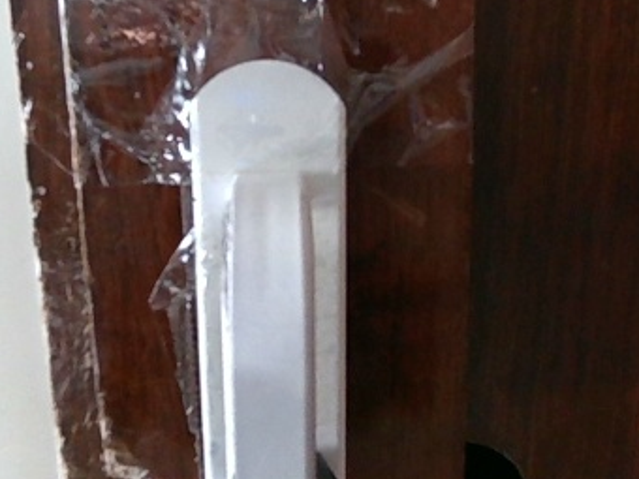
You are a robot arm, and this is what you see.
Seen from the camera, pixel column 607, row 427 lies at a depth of 7.7 inches.
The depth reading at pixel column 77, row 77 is 5.9 inches.
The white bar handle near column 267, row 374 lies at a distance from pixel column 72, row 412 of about 3.2 inches.
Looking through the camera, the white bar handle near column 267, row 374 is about 4.6 inches away.
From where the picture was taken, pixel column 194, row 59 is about 5.8 inches away.
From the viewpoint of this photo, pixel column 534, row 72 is 6.6 inches away.
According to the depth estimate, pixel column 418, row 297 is 6.4 inches from the camera.
